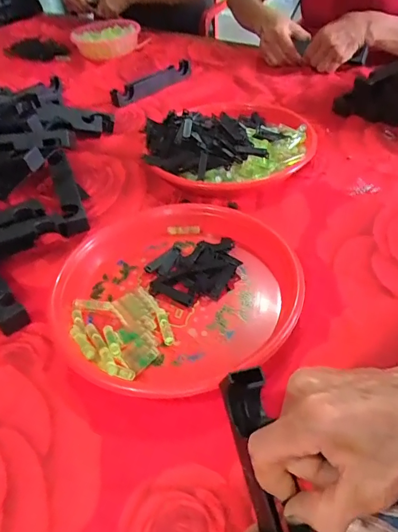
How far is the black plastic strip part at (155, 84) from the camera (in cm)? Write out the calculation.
Opposite edges: (112, 101), (191, 67)
Physical span: about 16.5 cm
Span in pixels = sqrt((191 - 112)^2 + (101 - 67)^2) = 86 px
Focal length: about 420 px
Depth = focal length * physical span / span in pixels = 420 * 16.5 / 86 = 80.6 cm
